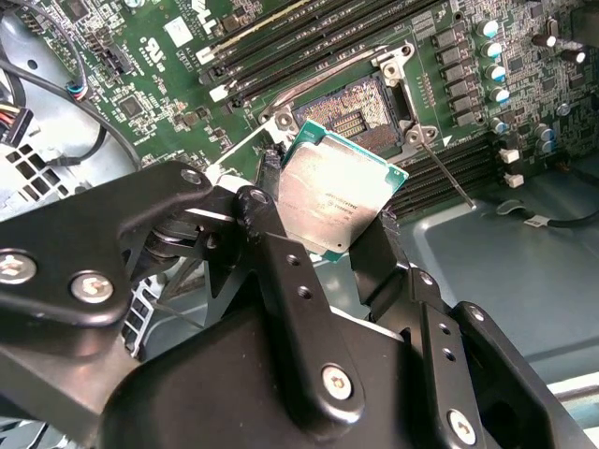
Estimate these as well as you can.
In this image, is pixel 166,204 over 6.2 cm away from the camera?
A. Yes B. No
A. Yes

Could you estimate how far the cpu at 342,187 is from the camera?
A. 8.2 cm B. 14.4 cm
B. 14.4 cm

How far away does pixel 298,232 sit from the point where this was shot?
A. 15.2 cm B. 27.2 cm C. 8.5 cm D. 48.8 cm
A. 15.2 cm

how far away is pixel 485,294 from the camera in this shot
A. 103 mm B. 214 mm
B. 214 mm

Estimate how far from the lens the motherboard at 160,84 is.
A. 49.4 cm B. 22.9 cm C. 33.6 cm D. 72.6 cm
B. 22.9 cm

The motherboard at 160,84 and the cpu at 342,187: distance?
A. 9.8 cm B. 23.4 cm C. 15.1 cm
C. 15.1 cm

